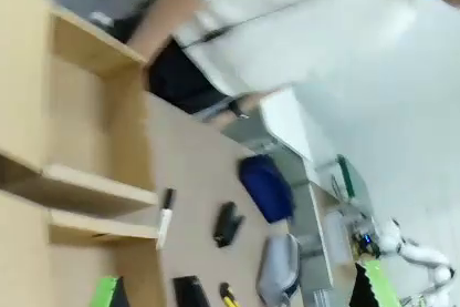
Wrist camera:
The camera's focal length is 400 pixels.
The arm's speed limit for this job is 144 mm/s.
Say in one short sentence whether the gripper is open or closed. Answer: The gripper is open.
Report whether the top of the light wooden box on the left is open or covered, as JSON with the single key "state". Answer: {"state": "open"}
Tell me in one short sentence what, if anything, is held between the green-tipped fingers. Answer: Nothing is held between the green-tipped fingers.
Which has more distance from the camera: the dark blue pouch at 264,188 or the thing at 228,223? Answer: dark blue pouch
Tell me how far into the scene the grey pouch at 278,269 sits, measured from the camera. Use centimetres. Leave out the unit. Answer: 96.4
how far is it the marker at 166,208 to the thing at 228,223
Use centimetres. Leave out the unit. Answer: 19.6
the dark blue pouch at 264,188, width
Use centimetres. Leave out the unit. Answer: 10.9
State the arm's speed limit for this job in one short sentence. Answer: The arm's speed limit is 144 mm/s.
